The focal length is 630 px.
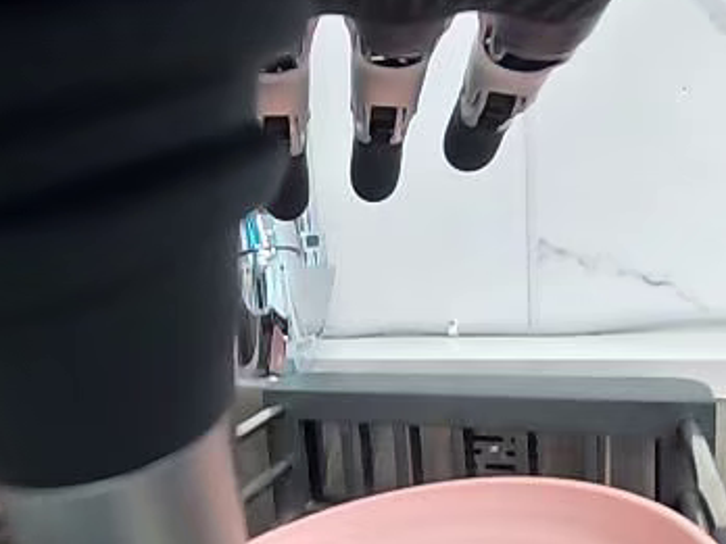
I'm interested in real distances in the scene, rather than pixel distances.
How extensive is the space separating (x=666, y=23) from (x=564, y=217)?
0.122m

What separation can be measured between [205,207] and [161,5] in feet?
0.048

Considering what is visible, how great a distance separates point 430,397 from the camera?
0.986 feet

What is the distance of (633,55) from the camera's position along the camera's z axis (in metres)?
0.412

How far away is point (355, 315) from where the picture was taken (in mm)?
472

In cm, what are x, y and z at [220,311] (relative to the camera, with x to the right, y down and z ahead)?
(-1.3, 0.4, 5.5)

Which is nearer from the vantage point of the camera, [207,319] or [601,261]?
[207,319]

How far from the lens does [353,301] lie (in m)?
0.473

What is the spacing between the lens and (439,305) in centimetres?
45.4

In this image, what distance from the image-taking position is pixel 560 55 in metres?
0.109

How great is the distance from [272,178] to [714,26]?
1.381 ft

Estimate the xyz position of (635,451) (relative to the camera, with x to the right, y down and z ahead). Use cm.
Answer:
(11.0, 7.4, 26.6)

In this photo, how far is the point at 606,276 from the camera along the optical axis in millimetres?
422

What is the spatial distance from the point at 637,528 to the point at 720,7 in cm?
33.2

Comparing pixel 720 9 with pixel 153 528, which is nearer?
pixel 153 528

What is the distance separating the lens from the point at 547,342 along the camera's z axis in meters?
0.429

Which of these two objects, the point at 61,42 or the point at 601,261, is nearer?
the point at 61,42

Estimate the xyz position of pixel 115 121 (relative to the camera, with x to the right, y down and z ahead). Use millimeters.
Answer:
(-17, -11, 44)

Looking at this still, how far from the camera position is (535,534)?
20.7cm

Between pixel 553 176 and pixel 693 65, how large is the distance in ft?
0.309

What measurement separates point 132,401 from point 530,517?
0.192 metres
